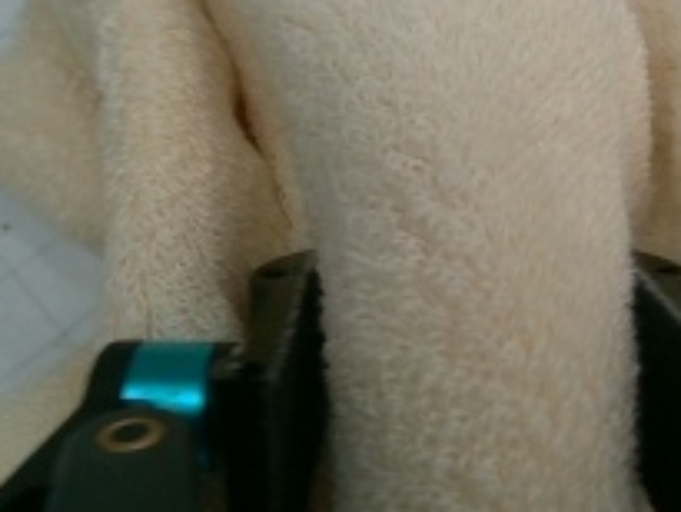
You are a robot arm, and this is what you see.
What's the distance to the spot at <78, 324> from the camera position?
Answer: 15.4 centimeters
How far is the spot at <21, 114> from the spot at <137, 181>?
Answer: 7.4 centimeters
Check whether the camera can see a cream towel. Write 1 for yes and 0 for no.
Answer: 1
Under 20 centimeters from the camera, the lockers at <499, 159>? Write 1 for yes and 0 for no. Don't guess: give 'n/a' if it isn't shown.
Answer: n/a
